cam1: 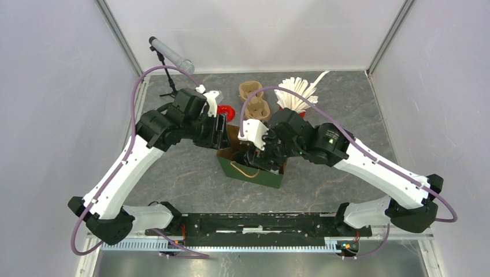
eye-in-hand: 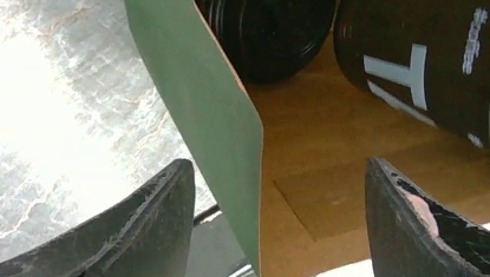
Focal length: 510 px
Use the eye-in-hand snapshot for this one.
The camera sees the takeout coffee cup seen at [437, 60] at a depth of 17.9 cm.
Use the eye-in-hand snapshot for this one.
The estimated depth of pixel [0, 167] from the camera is 38.8 cm.
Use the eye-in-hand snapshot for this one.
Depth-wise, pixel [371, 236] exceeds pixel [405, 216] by 3.9 cm.
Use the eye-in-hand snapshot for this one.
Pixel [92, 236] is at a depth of 9.2 cm.
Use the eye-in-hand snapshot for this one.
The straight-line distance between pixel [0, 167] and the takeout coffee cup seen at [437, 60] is 32.7 cm.
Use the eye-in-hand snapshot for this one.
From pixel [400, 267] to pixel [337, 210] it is 9.4 cm.
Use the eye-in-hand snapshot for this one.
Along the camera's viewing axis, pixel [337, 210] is 19.8 cm out.
